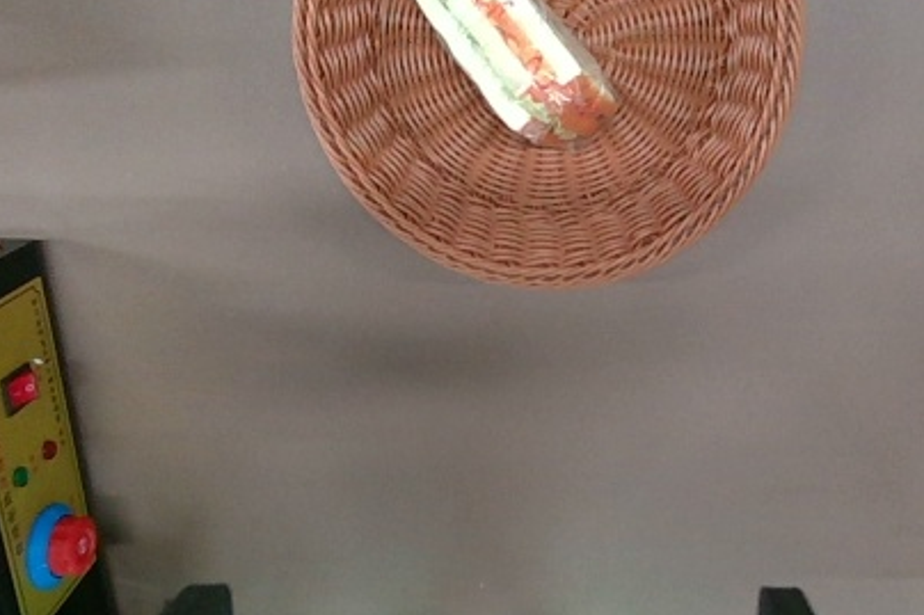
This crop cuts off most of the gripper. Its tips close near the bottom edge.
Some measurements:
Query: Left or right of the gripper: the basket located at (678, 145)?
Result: Right
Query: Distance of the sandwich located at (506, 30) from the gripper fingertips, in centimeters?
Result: 36.1 cm
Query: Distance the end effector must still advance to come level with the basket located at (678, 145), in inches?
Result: 17.0 in
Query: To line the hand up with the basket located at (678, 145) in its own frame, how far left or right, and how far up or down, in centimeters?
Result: 8.5 cm right; 9.3 cm up
